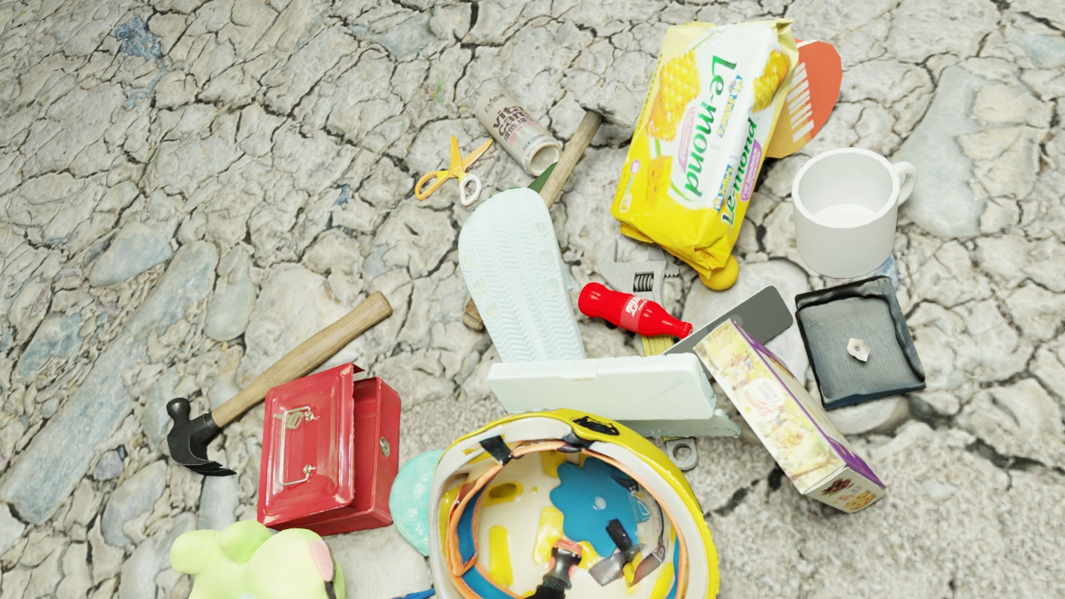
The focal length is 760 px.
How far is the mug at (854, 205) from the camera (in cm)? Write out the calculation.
Edge pixels: (854, 147), (854, 277)
True size ~ 12.5 cm
Size in pixels = 277 - 147 = 130 px
Distance from the camera = focal length * true size / size in pixels = 760 * 12.5 / 130 = 73.1 cm
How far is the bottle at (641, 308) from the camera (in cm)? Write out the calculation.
Edge pixels: (579, 295), (691, 332)
True size ~ 11.8 cm
Size in pixels = sqrt((691 - 579)**2 + (332 - 295)**2) = 118 px
Distance from the camera = focal length * true size / size in pixels = 760 * 11.8 / 118 = 76.0 cm
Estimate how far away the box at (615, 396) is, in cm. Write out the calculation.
Edge pixels: (493, 393), (714, 393)
True size ~ 19.6 cm
Size in pixels = 714 - 493 = 221 px
Distance from the camera = focal length * true size / size in pixels = 760 * 19.6 / 221 = 67.4 cm
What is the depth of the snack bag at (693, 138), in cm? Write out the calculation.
Edge pixels: (785, 19), (710, 288)
True size ~ 28.2 cm
Size in pixels = sqrt((785 - 710)**2 + (288 - 19)**2) = 279 px
Distance from the camera = focal length * true size / size in pixels = 760 * 28.2 / 279 = 76.8 cm
